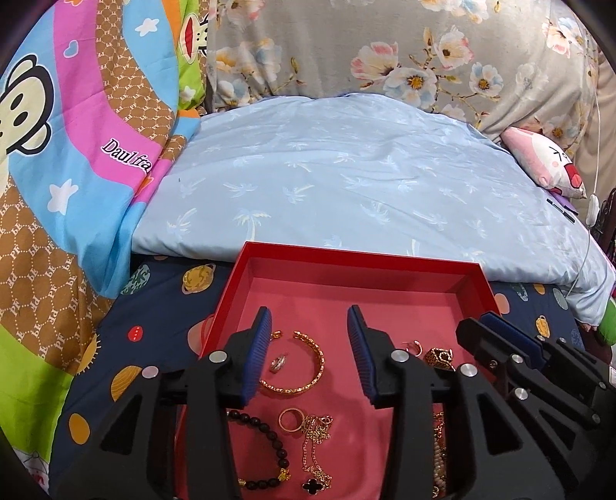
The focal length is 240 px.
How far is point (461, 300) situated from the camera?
0.219 metres

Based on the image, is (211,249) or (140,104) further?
(140,104)

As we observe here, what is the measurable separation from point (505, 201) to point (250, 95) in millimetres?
960

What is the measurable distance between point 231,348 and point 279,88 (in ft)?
3.221

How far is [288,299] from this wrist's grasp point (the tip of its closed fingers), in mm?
96

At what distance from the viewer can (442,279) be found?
0.218 m

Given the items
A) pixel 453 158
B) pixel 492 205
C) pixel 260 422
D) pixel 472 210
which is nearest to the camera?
pixel 260 422

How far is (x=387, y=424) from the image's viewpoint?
0.139m

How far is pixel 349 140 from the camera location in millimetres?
488

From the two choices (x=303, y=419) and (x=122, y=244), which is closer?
(x=303, y=419)

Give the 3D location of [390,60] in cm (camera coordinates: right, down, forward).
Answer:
(30.6, -70.5, 62.9)

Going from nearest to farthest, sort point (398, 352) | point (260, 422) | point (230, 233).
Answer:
point (398, 352) < point (260, 422) < point (230, 233)

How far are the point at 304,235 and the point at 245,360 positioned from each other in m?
0.178

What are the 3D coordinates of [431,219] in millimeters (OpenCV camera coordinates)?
(161, -39, 279)

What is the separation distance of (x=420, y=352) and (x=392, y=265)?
8.6 cm

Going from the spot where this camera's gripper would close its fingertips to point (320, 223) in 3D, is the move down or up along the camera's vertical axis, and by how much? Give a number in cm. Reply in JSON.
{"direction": "up", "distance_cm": 6.4}

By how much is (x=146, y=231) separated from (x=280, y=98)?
2.449 feet

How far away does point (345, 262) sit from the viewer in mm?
216

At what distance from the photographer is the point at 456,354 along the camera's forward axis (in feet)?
0.584

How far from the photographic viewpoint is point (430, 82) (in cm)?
66.1

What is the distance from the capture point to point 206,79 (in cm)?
62.7

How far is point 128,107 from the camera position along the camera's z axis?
0.979ft

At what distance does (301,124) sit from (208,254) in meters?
0.490

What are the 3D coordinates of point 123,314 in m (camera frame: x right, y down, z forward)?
(-0.206, 0.072, 0.198)

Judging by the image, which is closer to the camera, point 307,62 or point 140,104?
point 140,104

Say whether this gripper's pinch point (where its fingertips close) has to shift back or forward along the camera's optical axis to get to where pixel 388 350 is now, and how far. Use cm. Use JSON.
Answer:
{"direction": "back", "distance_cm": 4.8}

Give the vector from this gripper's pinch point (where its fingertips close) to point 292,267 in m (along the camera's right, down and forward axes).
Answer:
(-0.014, -0.018, 0.094)
